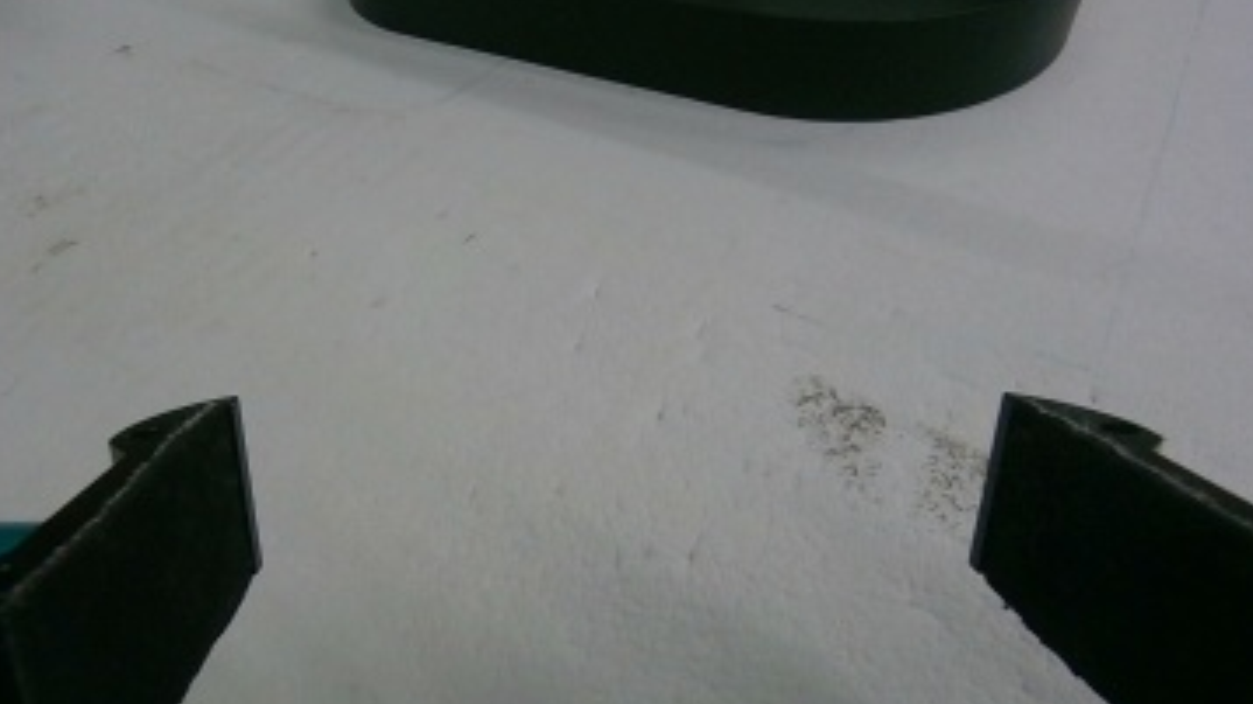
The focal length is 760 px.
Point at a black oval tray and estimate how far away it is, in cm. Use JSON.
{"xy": [813, 47], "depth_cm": 21.4}
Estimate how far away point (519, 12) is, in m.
0.262
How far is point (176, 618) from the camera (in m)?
0.075
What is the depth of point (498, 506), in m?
0.151
